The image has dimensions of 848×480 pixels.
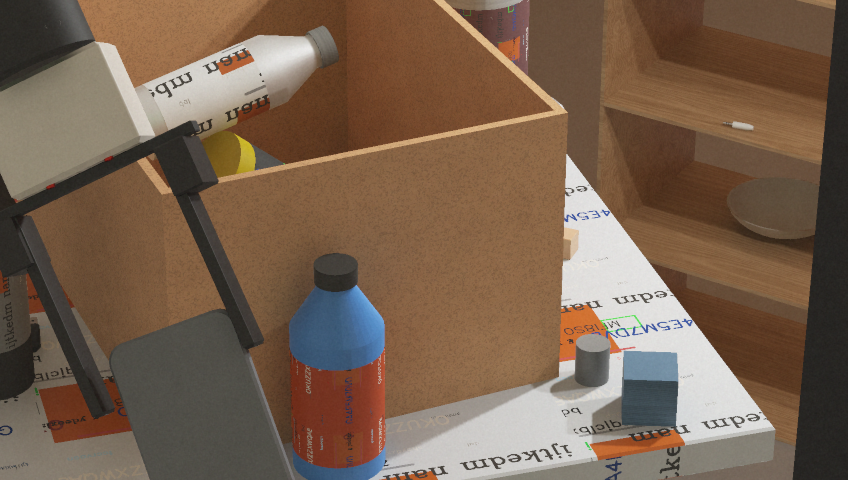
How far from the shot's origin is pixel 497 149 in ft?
5.722

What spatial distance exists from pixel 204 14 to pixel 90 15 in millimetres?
98

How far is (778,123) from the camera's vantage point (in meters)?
3.332

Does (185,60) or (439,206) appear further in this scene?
(185,60)

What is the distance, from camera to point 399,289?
1765 mm

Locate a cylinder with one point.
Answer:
(592, 360)

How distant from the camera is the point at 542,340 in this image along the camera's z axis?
6.037 ft

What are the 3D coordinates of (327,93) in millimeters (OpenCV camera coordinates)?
(-82, -125, 2135)

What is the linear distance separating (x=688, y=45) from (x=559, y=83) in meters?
0.921

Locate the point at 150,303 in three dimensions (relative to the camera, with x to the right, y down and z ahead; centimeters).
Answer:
(-19.0, 4.4, 173.2)

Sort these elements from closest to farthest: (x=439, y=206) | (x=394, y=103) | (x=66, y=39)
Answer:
(x=66, y=39) → (x=439, y=206) → (x=394, y=103)

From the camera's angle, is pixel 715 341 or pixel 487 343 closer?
pixel 487 343

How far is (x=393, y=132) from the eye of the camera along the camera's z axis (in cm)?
206.0

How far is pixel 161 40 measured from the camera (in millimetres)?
2046

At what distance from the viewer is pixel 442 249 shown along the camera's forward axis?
5.788 ft

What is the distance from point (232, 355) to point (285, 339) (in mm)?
473

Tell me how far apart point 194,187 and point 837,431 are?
1.294 metres

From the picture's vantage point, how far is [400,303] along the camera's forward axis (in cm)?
177.1
